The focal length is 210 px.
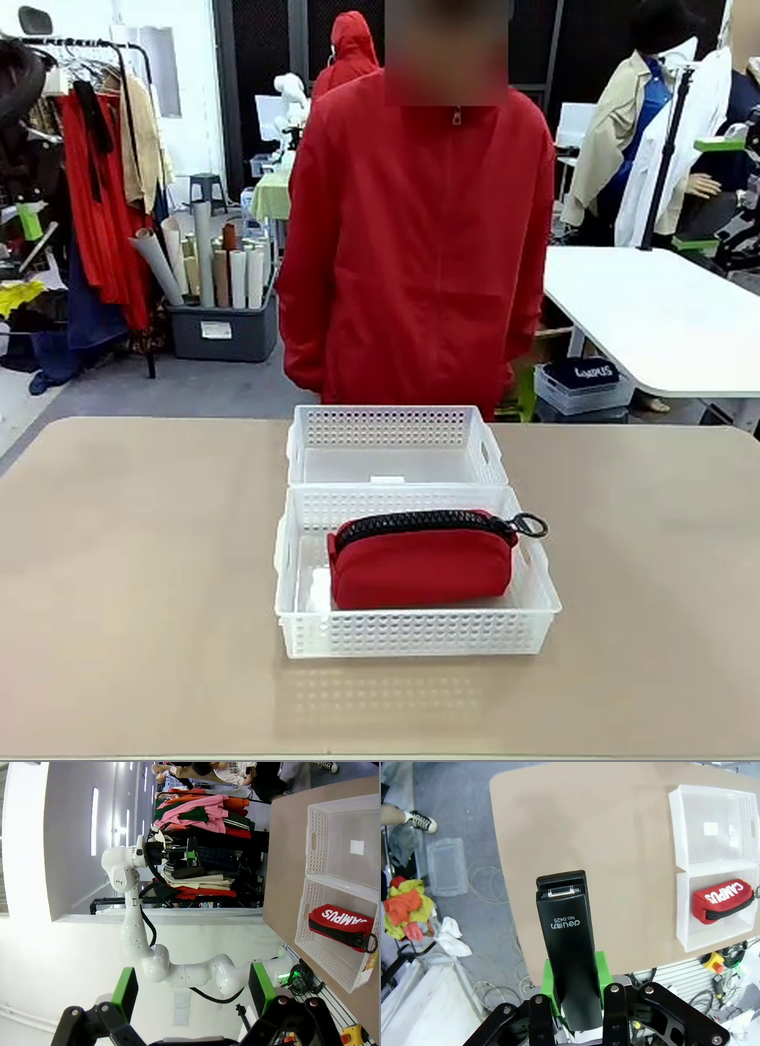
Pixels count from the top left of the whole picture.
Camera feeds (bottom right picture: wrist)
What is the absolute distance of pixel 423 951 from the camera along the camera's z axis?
1.441 meters

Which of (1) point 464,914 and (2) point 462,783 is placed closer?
(2) point 462,783

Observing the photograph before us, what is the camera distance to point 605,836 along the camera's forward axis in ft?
1.584

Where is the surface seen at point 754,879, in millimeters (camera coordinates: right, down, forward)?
(553, -84, 475)

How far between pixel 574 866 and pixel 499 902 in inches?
43.14

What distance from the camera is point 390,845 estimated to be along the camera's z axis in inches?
42.19

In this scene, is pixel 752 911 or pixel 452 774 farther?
pixel 452 774

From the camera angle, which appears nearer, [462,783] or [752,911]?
[752,911]

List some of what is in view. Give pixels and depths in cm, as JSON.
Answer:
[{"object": "black stapler", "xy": [567, 939], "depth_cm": 11.7}]

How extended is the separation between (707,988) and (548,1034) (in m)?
1.078

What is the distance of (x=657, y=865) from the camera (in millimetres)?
512

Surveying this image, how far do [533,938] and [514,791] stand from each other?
375 mm

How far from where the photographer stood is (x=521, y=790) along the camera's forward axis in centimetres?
43.6

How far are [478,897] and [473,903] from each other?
6.6cm

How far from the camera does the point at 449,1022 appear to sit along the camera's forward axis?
1.267 metres

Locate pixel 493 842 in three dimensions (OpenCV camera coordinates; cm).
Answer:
(-51.7, -43.1, 131.9)

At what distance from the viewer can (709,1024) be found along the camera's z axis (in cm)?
7.0

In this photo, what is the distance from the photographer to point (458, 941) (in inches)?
60.43
